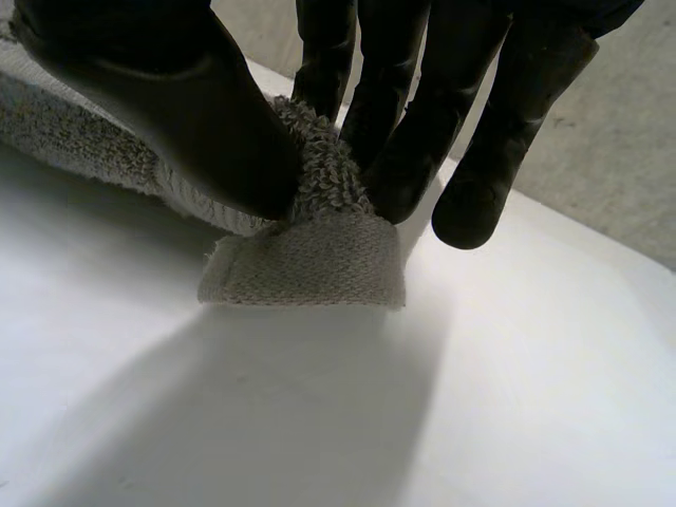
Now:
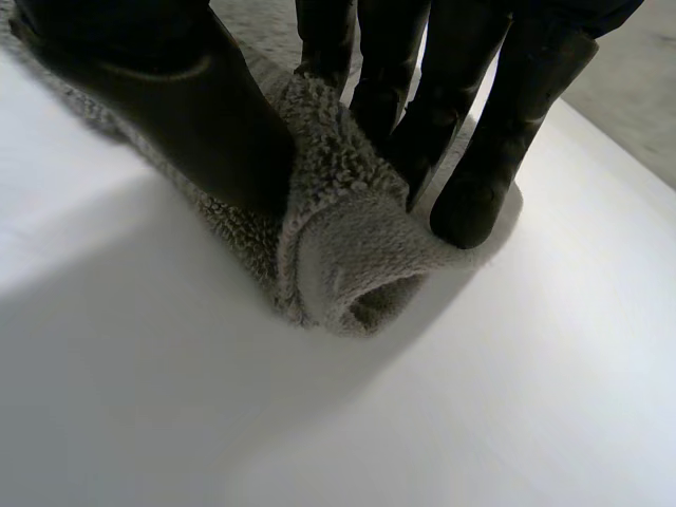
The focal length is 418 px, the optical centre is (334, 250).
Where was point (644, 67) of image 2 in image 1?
[548, 142]
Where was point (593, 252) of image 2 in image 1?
[572, 324]
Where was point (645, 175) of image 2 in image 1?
[579, 229]
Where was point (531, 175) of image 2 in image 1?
[497, 263]
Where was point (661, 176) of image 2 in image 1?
[591, 226]
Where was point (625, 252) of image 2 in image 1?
[596, 314]
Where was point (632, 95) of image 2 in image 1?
[545, 165]
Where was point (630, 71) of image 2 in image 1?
[537, 147]
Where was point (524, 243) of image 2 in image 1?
[518, 336]
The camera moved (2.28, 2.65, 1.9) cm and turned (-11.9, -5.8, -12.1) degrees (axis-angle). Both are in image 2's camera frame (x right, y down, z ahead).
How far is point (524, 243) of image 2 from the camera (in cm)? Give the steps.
Match in image 1: (518, 336)
Lens distortion: small
Corrected for the turn = (518, 336) rotated by (11.9, 5.8, 12.1) degrees = (550, 292)
Parallax in y = 292 − 243 = 49 px
Pixels from centre = 292 − 250 = 42 px
Depth = (focal length × move down − pixels from centre × move ahead) ÷ parallax = (418 × 2.65 − 42 × 1.9) ÷ 49 = (1107.7 − 79.8) ÷ 49 = 1027.9 ÷ 49 = 21.0 cm
